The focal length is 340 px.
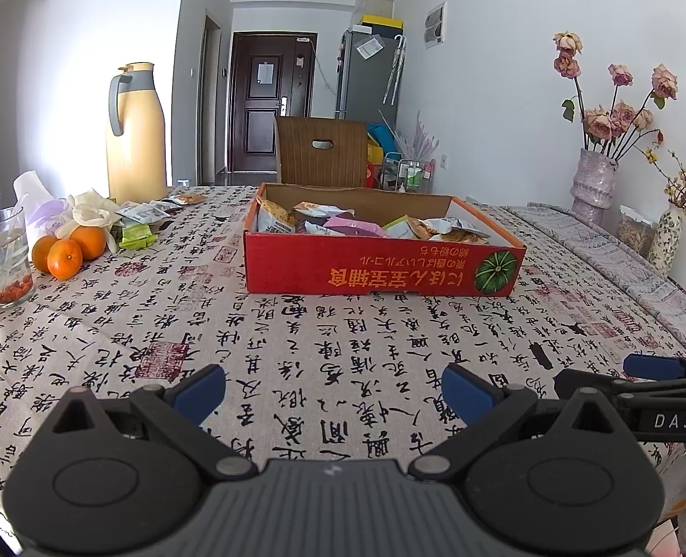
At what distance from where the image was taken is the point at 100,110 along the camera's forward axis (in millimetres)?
2101

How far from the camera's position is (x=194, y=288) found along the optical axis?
0.350 m

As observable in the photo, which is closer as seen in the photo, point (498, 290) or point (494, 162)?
point (498, 290)

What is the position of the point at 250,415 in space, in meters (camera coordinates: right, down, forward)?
(-0.063, 0.094, 0.213)

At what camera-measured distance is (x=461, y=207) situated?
53.3cm

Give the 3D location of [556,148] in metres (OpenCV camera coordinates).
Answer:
(0.813, -0.495, 1.036)

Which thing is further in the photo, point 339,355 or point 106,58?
point 106,58

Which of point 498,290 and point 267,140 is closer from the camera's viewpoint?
point 498,290

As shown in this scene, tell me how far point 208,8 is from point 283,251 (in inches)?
152.51

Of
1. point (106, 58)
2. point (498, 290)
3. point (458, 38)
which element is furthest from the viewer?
point (106, 58)

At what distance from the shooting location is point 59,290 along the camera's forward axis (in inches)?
12.07

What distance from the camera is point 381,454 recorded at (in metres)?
0.197

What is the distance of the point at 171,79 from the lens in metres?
2.140

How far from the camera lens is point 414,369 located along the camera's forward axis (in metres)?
0.274

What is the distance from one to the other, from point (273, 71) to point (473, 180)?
379.9 cm

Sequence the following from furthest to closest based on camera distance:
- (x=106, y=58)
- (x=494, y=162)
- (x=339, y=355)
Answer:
(x=106, y=58) > (x=494, y=162) > (x=339, y=355)

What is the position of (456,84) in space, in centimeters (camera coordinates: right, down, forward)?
(71.2, -120.9, 178.1)

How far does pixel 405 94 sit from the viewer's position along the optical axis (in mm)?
2722

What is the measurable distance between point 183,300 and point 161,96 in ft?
8.959

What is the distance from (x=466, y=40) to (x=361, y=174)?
121.2 centimetres

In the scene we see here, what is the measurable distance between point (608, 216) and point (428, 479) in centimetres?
106.0

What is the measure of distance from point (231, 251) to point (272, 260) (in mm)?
134

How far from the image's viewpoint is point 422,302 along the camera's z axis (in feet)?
1.222
